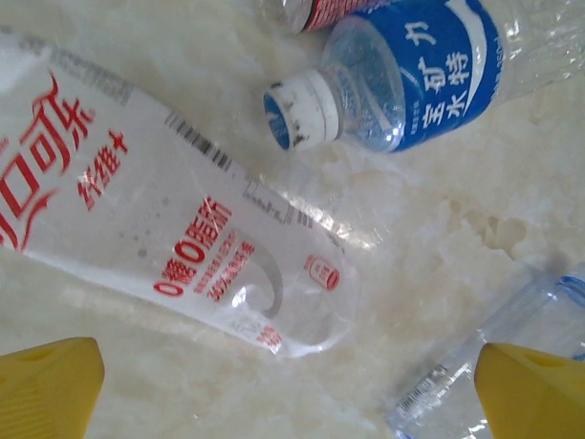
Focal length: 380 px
Question: Please report the distance between the lens and pixel (552, 418). Round it.
Answer: Maybe 7 cm.

Question: distance from pixel (158, 26) to pixel (552, 418)? Round it.
Answer: My estimate is 19 cm.

Question: Identify whichever of pixel (68, 224) and pixel (505, 251) lies farther from the camera.
Answer: Pixel (505, 251), I'd say.

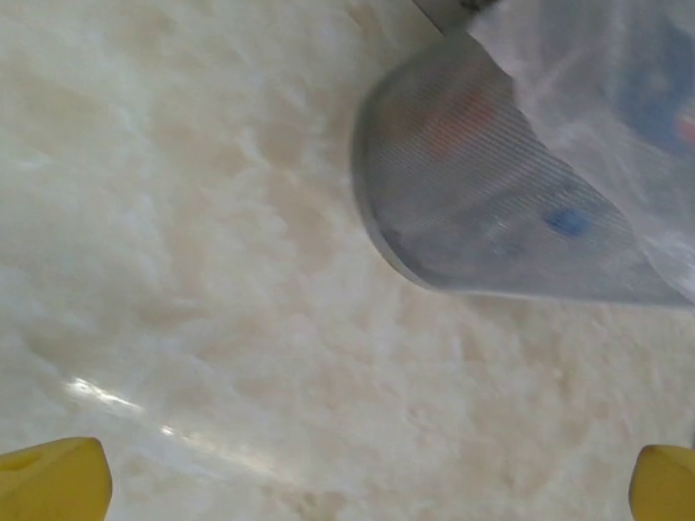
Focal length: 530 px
Question: Please report the distance between the lens and pixel (650, 361). Round it.
Answer: Maybe 69 cm.

Question: distance from pixel (431, 309) to pixel (28, 263)? Round it.
Answer: My estimate is 31 cm.

Question: Identify whichever of pixel (431, 309) and pixel (131, 395) lies farther from the camera.
Answer: Pixel (431, 309), I'd say.

